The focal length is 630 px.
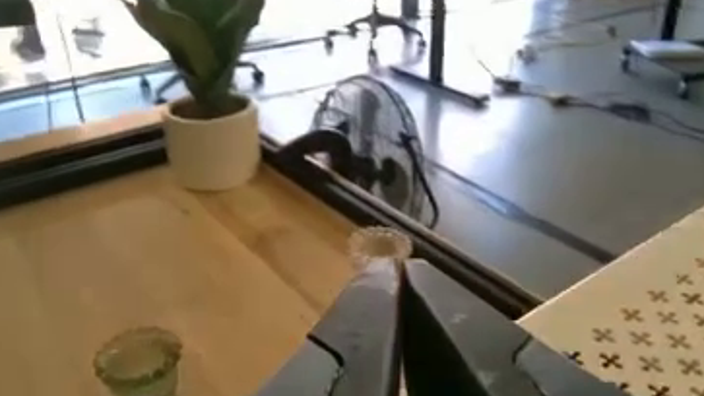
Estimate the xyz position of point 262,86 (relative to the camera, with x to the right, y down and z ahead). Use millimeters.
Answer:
(-497, -624, 3479)

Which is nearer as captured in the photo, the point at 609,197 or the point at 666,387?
the point at 666,387

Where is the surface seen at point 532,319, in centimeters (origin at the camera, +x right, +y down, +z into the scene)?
(5.9, 3.9, 20.7)

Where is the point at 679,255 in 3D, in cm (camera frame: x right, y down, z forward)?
(12.3, 2.1, 23.7)

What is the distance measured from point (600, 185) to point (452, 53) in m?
1.84

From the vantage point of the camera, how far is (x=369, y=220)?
552 mm

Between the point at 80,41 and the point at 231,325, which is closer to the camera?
the point at 231,325

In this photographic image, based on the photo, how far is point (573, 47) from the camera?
159.34 inches

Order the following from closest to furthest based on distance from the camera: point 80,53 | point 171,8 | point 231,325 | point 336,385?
1. point 336,385
2. point 231,325
3. point 171,8
4. point 80,53

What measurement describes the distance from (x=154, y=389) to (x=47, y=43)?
3.52 m

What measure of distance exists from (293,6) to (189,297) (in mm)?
3816

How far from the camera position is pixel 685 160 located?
2.63m

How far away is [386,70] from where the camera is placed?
3734mm

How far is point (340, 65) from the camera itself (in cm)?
377.9

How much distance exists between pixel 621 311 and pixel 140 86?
3.52m

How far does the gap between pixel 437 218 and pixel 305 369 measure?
219.0cm

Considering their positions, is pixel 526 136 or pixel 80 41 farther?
pixel 80 41

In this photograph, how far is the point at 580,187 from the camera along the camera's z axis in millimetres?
2444

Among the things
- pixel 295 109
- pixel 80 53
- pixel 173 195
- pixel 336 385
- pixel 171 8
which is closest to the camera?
pixel 336 385

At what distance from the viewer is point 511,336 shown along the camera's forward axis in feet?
0.25

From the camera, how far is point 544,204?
2328mm

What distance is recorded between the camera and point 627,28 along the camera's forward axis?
174.99 inches

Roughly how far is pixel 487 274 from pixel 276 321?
0.520 feet
